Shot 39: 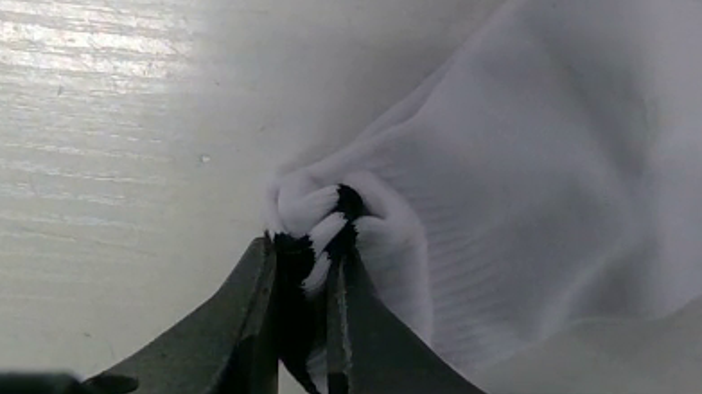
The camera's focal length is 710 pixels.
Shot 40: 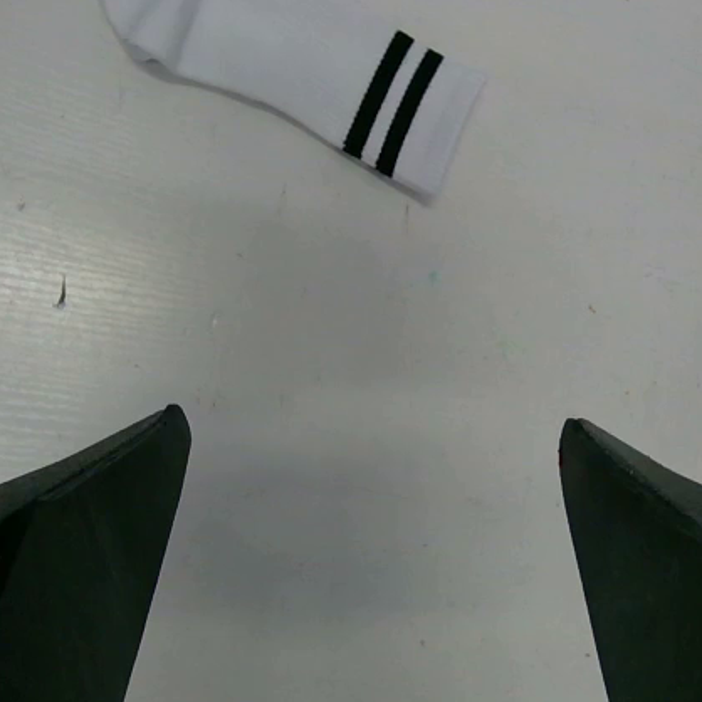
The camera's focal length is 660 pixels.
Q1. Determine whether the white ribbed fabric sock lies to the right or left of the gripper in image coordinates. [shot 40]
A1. Left.

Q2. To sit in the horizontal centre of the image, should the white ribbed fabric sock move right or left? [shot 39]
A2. Left.

